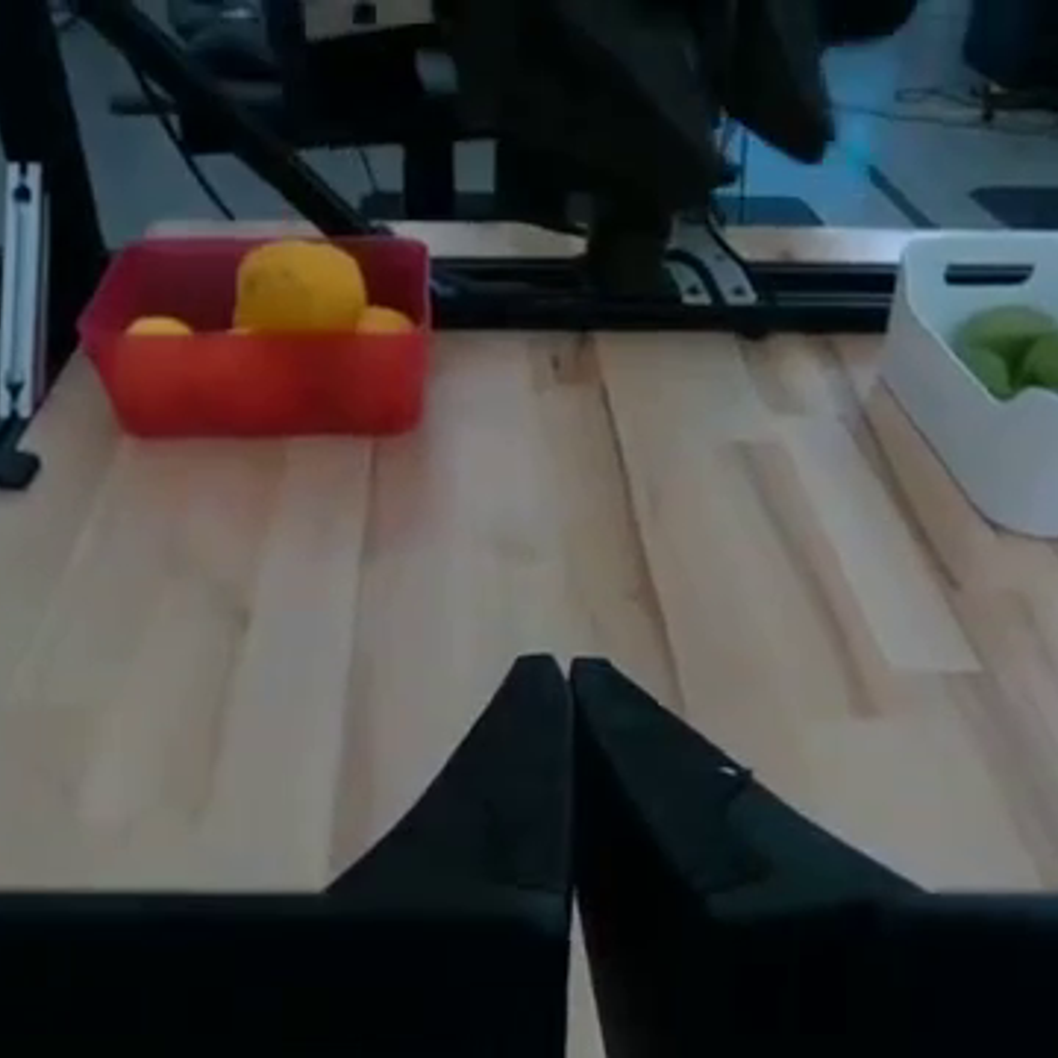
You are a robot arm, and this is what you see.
* **the yellow fruit at (298,280) width across:** 1.8 inches.
* **the yellow fruit at (298,280) length:** 2.5 inches.
